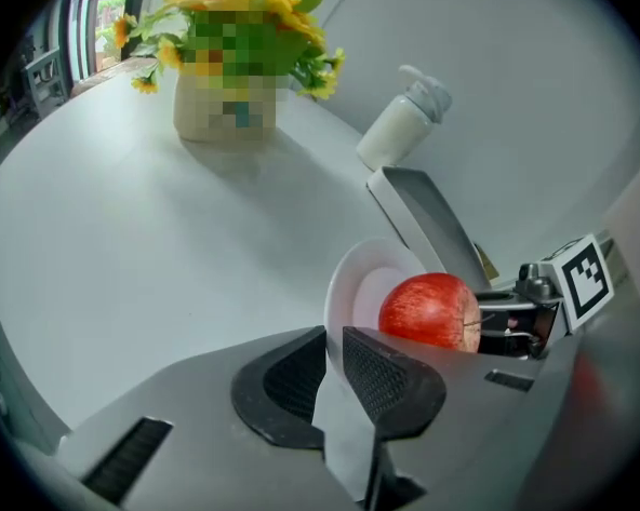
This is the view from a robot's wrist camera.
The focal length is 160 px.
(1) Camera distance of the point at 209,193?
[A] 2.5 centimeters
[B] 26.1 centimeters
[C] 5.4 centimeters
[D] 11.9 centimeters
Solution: [D] 11.9 centimeters
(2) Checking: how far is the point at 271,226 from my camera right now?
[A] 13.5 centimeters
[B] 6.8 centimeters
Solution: [A] 13.5 centimeters
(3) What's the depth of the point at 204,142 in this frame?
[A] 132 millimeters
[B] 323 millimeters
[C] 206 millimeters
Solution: [A] 132 millimeters
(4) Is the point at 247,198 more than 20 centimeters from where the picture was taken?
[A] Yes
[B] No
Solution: [B] No
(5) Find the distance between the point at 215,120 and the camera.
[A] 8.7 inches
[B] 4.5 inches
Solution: [B] 4.5 inches
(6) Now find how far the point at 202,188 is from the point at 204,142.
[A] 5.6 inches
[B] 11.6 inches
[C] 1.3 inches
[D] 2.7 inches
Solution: [D] 2.7 inches
